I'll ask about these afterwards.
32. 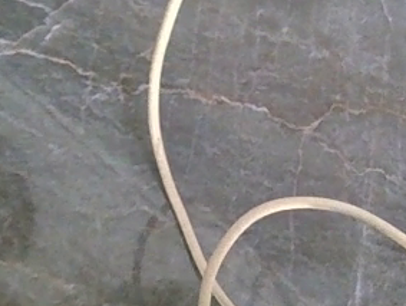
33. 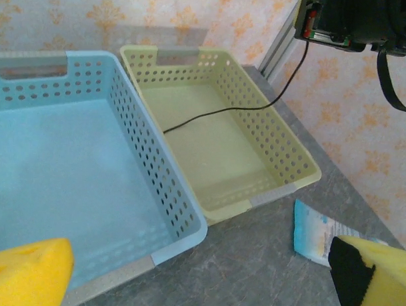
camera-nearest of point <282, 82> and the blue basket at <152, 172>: blue basket at <152, 172>
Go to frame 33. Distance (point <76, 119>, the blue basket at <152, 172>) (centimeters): 14.9
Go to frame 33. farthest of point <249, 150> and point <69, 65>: point <249, 150>
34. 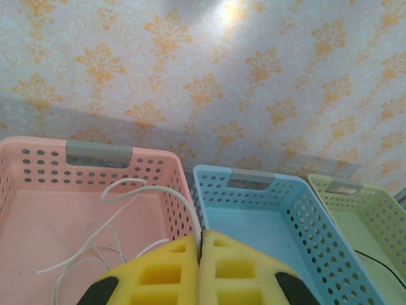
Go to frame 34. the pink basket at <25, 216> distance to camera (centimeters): 29.5
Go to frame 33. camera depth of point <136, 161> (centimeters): 37.1
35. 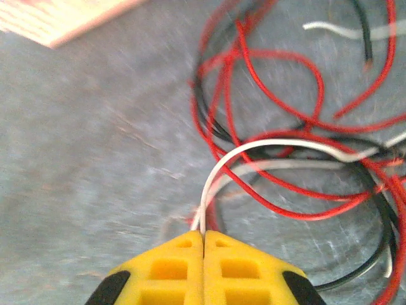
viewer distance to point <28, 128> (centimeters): 30.3
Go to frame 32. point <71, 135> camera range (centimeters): 9.8
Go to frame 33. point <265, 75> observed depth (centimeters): 68.9
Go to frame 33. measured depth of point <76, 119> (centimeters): 37.9
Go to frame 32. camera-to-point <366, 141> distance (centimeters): 12.4
